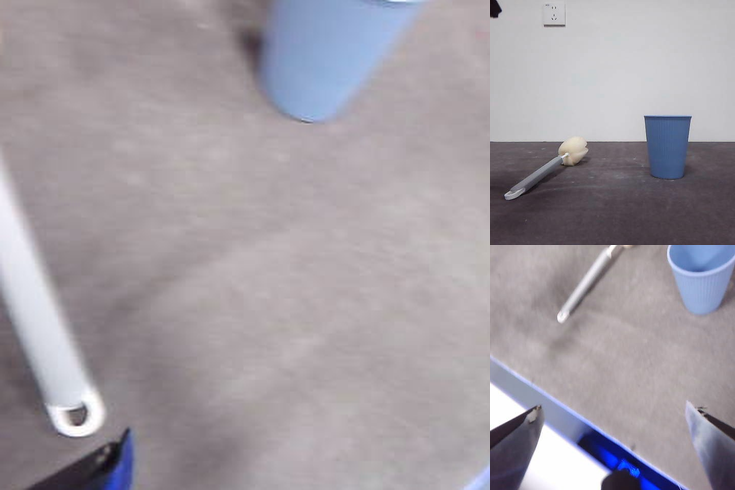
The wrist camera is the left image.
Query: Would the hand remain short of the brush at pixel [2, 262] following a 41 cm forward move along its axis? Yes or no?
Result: No.
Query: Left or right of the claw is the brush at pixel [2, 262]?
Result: Left.
